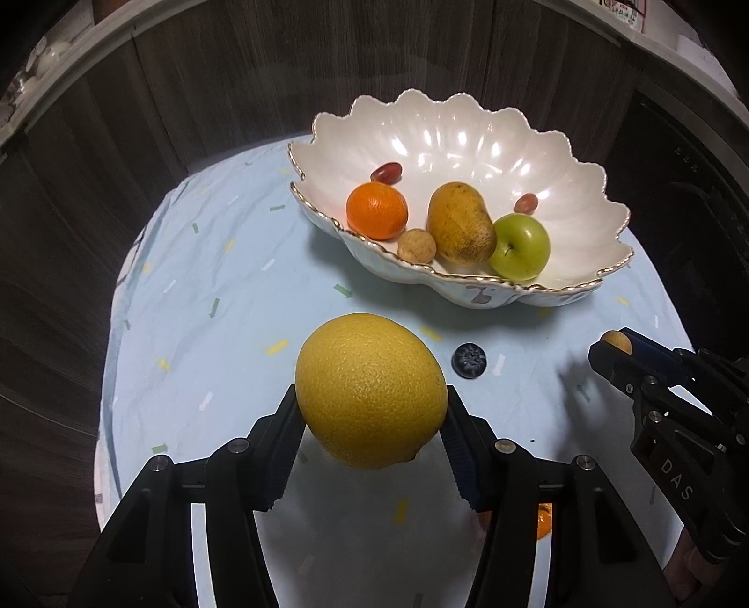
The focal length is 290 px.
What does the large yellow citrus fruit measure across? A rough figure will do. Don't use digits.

Two inches.

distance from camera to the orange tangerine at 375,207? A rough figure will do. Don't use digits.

Seven inches.

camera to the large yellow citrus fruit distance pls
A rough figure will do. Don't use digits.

Three inches.

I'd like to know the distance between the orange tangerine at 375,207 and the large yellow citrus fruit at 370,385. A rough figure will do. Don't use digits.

Five inches.

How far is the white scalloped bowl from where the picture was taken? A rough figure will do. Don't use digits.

Eleven inches.

